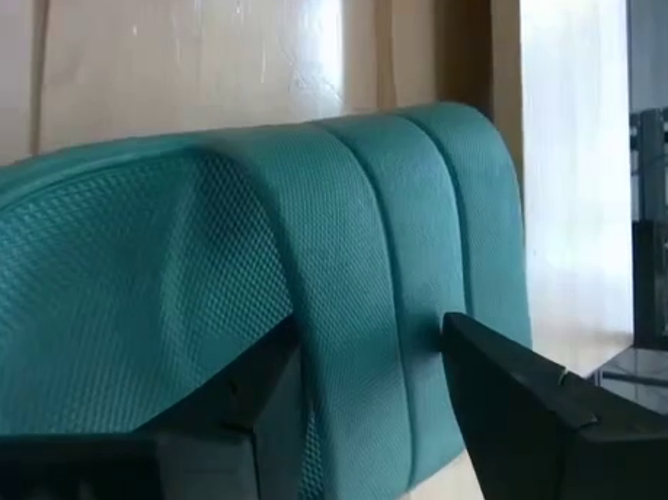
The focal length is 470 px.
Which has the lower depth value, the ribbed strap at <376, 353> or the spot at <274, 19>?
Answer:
The ribbed strap at <376, 353>.
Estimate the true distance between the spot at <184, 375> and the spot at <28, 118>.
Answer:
About 64 mm.
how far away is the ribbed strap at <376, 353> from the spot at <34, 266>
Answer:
About 68 mm.
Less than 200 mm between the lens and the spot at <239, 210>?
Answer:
Yes.
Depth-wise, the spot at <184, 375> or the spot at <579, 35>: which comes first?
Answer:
The spot at <184, 375>.
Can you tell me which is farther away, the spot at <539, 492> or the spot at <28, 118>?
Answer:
The spot at <28, 118>.
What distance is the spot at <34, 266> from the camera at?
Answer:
About 90 mm.
